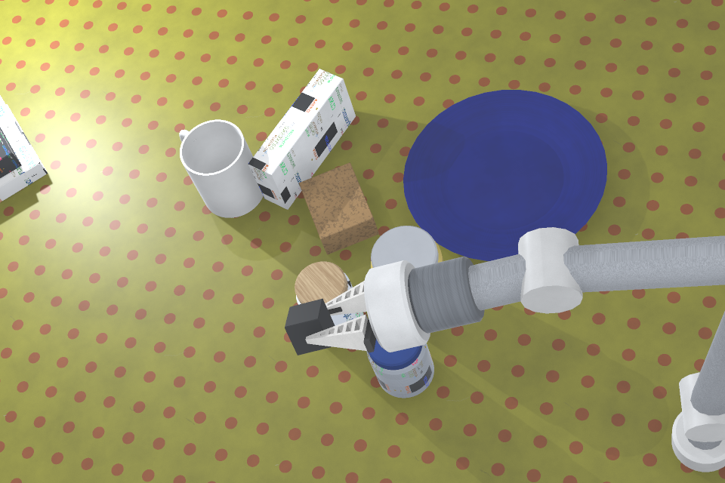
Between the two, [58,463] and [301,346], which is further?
[58,463]

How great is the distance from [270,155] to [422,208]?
21.1 centimetres

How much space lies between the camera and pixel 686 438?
141.3 cm

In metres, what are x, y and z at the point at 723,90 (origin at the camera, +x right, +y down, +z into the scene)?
(0.478, -0.201, 1.672)

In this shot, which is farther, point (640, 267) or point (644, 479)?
point (644, 479)

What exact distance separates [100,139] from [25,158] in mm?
110

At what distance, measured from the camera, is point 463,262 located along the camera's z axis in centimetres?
113.9

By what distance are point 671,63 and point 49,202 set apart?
0.888m

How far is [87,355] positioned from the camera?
1.655 meters

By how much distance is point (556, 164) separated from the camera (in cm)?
165.9

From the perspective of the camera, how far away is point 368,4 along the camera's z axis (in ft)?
6.112

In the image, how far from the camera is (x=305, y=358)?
1593 mm

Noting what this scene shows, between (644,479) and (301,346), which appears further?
(644,479)

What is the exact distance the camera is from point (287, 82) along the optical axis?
5.966ft

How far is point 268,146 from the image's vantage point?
165.7 centimetres

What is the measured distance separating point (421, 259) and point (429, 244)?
0.023 m

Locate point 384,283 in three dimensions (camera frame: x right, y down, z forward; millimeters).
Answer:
(20, 38, 1142)

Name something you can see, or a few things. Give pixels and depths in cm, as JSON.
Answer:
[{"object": "box", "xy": [338, 208], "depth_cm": 164.3}]
